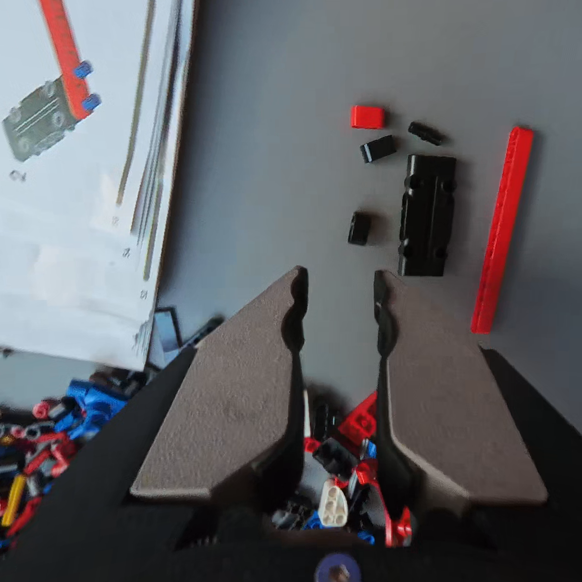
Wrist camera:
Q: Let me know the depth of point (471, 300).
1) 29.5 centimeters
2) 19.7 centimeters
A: 2) 19.7 centimeters
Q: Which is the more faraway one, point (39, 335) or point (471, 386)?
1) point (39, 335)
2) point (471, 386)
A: 1) point (39, 335)
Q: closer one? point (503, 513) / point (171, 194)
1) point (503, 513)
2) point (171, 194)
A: 1) point (503, 513)
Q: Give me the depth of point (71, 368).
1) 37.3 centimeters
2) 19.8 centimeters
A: 2) 19.8 centimeters
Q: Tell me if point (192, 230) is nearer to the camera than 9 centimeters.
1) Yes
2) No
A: 2) No
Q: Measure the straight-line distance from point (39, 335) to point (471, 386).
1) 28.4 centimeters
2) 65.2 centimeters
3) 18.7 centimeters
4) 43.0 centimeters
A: 3) 18.7 centimeters
